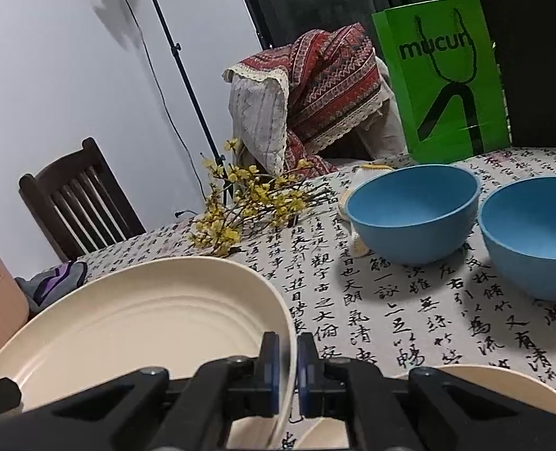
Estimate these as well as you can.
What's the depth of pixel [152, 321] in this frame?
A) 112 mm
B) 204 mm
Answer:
B) 204 mm
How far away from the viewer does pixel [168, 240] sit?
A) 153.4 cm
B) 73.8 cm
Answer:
B) 73.8 cm
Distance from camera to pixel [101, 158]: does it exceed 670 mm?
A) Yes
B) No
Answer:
A) Yes
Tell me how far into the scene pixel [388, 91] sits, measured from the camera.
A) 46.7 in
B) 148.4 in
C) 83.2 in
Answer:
A) 46.7 in
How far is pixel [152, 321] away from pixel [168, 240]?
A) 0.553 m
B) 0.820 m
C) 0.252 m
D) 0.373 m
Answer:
A) 0.553 m
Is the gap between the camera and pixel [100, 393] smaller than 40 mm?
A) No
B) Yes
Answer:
A) No
